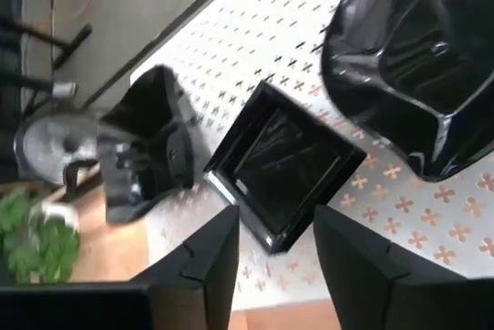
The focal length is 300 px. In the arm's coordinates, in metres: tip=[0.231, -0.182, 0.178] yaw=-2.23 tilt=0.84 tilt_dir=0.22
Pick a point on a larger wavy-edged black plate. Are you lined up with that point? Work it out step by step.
Larger wavy-edged black plate: pixel (430, 82)
Spot straight below the gripper: (341, 212)
Error right in the picture ≈ 0.046 m
Error up in the picture ≈ 0.048 m
Picture right, in the arm's axes = (cos(yaw), sin(yaw)) = (cos(-2.23), sin(-2.23)) = (-0.612, -0.790)
Picture up, in the arm's axes = (-sin(yaw), cos(yaw)) = (0.790, -0.612)
Move = error right × picture right + error up × picture up = 0.046 × (-0.612, -0.790) + 0.048 × (0.790, -0.612) = (0.010, -0.066) m
Target = tip + move = (0.231, -0.182) + (0.010, -0.066) = (0.241, -0.248) m
Length of the move = √(0.010² + (-0.066)²) = 0.067 m
Lined up (within 0.02 m)? 0.067 ≥ 0.02, so no
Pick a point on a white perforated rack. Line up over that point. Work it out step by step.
White perforated rack: pixel (393, 197)
Spot straight below the gripper: (341, 212)
Error right in the picture ≈ 0.024 m
Error up in the picture ≈ 0.006 m
Picture right, in the arm's axes = (cos(yaw), sin(yaw)) = (cos(-2.23), sin(-2.23)) = (-0.612, -0.790)
Picture up, in the arm's axes = (-sin(yaw), cos(yaw)) = (0.790, -0.612)
Move = error right × picture right + error up × picture up = 0.024 × (-0.612, -0.790) + 0.006 × (0.790, -0.612) = (-0.010, -0.023) m
Target = tip + move = (0.231, -0.182) + (-0.010, -0.023) = (0.221, -0.205) m
Length of the move = √((-0.010)² + (-0.023)²) = 0.025 m
Lined up to begin with (within 0.02 m)? 0.025 ≥ 0.02, so no
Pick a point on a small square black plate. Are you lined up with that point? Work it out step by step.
Small square black plate: pixel (284, 174)
Spot straight below the gripper: (341, 212)
Error right in the picture ≈ -0.023 m
Error up in the picture ≈ 0.019 m
Picture right, in the arm's axes = (cos(yaw), sin(yaw)) = (cos(-2.23), sin(-2.23)) = (-0.612, -0.790)
Picture up, in the arm's axes = (-sin(yaw), cos(yaw)) = (0.790, -0.612)
Move = error right × picture right + error up × picture up = -0.023 × (-0.612, -0.790) + 0.019 × (0.790, -0.612) = (0.029, 0.007) m
Target = tip + move = (0.231, -0.182) + (0.029, 0.007) = (0.260, -0.175) m
Length of the move = √(0.029² + 0.007²) = 0.030 m
Lined up (within 0.02 m)? 0.030 ≥ 0.02, so no
